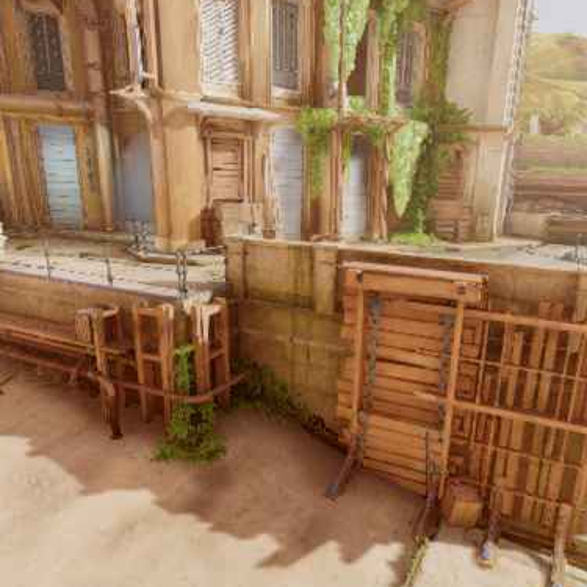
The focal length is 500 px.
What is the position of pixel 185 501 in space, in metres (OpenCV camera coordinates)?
(-2.04, 4.02, 9.55)

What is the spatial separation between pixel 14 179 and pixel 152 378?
1337 centimetres

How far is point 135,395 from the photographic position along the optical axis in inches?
465

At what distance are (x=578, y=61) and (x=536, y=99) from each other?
18.0 feet

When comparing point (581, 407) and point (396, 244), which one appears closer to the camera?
point (581, 407)

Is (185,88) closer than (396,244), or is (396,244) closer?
(185,88)

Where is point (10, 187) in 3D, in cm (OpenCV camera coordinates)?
(-1069, -395, 2061)

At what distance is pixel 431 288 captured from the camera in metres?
9.19

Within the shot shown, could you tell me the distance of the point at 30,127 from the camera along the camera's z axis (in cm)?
2052

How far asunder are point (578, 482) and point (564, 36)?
37.2 m

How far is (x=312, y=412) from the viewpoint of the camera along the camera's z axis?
463 inches

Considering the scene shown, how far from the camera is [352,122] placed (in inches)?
691

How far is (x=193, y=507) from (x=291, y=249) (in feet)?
18.7

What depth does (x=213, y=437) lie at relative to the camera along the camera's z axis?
11057mm

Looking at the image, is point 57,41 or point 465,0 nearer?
point 465,0

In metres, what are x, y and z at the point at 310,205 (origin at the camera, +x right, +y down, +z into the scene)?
(0.70, -3.08, 18.33)

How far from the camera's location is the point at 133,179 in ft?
67.1

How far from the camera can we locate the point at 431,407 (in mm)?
10080

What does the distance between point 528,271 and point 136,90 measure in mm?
11281

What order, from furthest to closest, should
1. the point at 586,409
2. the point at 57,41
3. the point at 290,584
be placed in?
the point at 57,41, the point at 586,409, the point at 290,584

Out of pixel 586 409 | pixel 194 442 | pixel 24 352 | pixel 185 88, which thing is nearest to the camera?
pixel 586 409

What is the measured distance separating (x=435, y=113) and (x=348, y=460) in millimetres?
15092

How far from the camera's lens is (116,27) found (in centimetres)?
1979
